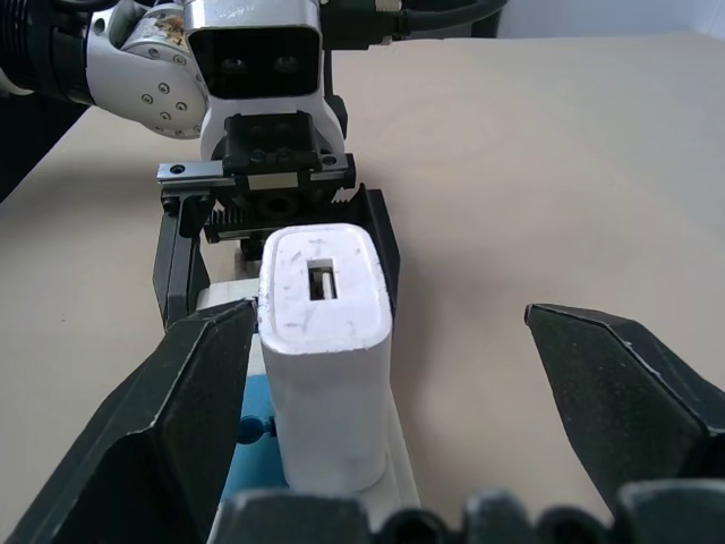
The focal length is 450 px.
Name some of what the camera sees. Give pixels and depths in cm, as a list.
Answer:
- white charger [325,351]: 7.9 cm

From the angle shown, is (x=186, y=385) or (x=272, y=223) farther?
(x=272, y=223)

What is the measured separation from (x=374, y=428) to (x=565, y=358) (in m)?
0.042

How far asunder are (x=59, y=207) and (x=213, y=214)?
0.481 ft

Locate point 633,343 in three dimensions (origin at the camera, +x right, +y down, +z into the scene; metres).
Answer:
(0.044, 0.012, 0.071)

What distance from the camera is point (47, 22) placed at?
221 mm

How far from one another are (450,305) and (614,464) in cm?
12.9

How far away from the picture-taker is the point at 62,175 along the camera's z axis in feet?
1.000

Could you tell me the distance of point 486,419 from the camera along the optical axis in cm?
15.6

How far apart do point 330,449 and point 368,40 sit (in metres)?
0.137

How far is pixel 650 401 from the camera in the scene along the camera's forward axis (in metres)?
0.065

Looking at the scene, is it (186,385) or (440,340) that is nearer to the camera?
(186,385)

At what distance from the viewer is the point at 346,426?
0.093m

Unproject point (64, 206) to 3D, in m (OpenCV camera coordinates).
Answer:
(-0.180, -0.040, 0.273)

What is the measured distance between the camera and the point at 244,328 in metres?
0.102

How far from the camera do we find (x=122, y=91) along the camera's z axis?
0.774 ft

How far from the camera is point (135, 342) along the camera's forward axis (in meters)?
0.180
